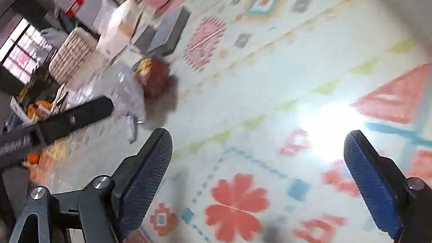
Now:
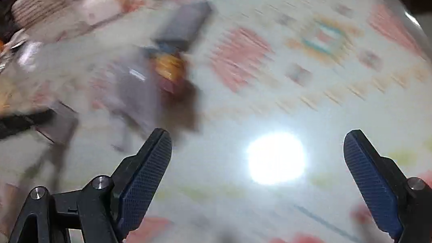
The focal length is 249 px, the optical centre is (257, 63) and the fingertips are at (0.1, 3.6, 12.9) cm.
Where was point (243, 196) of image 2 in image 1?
[201, 150]
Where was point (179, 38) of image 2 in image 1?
[161, 44]
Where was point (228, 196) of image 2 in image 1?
[192, 153]
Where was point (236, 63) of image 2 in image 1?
[201, 48]
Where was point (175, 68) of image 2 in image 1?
[150, 67]
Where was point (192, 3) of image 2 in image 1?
[173, 13]
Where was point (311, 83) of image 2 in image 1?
[251, 44]
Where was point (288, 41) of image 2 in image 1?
[236, 16]
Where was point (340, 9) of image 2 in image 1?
out of view
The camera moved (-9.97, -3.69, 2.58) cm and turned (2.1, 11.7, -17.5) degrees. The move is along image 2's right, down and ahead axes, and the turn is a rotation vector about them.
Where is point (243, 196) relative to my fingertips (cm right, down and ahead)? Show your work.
In image 1: (201, 150)
Lens distortion: large, but it has little effect on this depth
With the camera's turn undone = (201, 150) rotated by (-2.1, -11.7, 17.5) degrees = (116, 137)
Shift in x = 116 - 243 = -127 px
Pixels from centre = 116 - 257 = -141 px
Depth = (focal length * move right - pixels from centre * move ahead) / shift = (249 * (-9.97) - (-141) * 2.58) / (-127) = (-2482.53 - (-363.78)) / (-127) = -2118.75 / (-127) = 16.7 cm
Right of the camera: about -1.0 cm
Down from the camera: about 10.0 cm
From the fingertips = (right, down, depth) - fingertips = (-1.0, 10.0, 16.7) - (0.1, 3.6, 12.9) = (-1.1, 6.4, 3.8) cm
Is that point where the fingertips would close? no
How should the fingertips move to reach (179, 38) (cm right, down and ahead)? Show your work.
In image 1: (161, 44)
Lens distortion: small
With the camera's turn undone = (161, 44) rotated by (-2.1, -11.7, 17.5) degrees = (108, 13)
Shift in x = 108 - 179 = -71 px
Pixels from centre = 108 - 257 = -149 px
Depth = (focal length * move right - pixels from centre * move ahead) / shift = (249 * (-9.97) - (-149) * 2.58) / (-71) = (-2482.53 - (-384.42)) / (-71) = -2098.11 / (-71) = 29.6 cm
Right of the camera: about -9.6 cm
Down from the camera: about -3.2 cm
From the fingertips = (right, down, depth) - fingertips = (-9.6, -3.2, 29.6) - (0.1, 3.6, 12.9) = (-9.7, -6.8, 16.7) cm
Is that point where the fingertips would close? no
